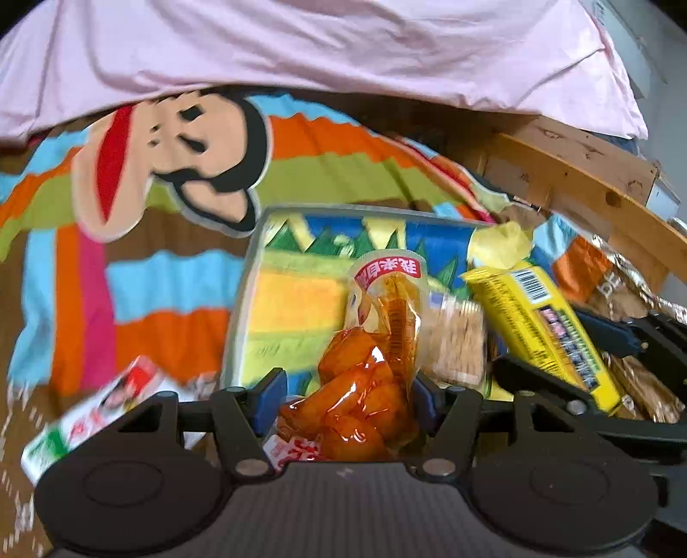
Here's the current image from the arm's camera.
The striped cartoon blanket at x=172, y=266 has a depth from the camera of 29cm.
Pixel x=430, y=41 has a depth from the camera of 40cm.
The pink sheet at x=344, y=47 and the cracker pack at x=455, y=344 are 49cm apart.
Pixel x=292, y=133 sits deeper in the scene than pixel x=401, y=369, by 28cm.
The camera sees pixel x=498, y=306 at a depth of 14cm.
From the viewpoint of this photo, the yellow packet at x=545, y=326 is 13cm away.
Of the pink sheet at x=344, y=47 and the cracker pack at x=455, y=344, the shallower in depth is the cracker pack.
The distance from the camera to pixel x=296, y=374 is 27cm.
